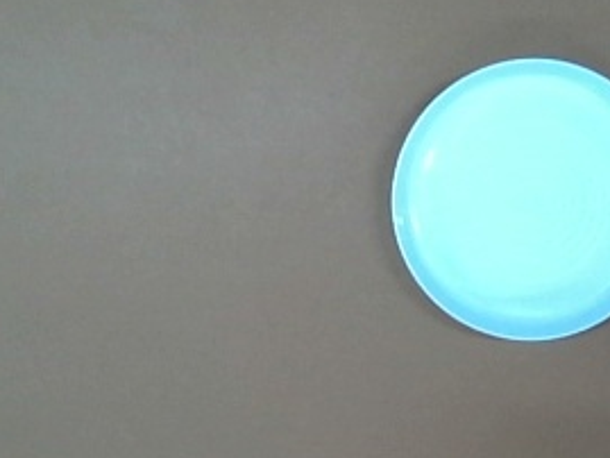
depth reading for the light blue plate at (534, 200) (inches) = 22.9
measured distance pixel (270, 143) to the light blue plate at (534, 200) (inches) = 7.2
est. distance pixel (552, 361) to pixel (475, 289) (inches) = 2.9
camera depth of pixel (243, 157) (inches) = 24.6
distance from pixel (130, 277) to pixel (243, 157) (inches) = 4.6
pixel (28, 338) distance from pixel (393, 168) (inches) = 11.3
